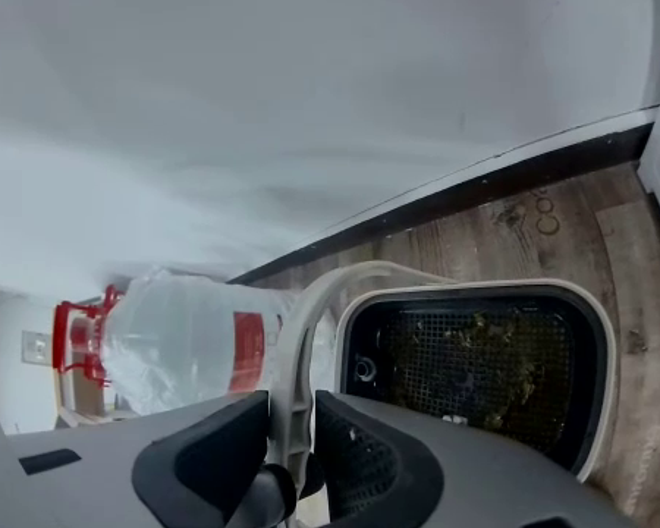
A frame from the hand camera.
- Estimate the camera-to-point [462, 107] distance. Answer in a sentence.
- The camera is separated from point [462, 107] by 192 millimeters.
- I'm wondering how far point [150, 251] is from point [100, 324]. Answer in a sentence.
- The straight-line distance between point [100, 324] and point [150, 251] is 307 millimeters.
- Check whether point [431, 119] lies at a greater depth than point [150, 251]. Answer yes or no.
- no
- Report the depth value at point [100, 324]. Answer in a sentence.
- Measured from the camera, point [100, 324] is 214 millimeters away.
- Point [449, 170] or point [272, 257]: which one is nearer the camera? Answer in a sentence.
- Of point [449, 170] and point [272, 257], the one in front from the camera's view is point [449, 170].
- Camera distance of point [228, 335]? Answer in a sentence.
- Point [228, 335] has a depth from the camera of 327 millimeters.
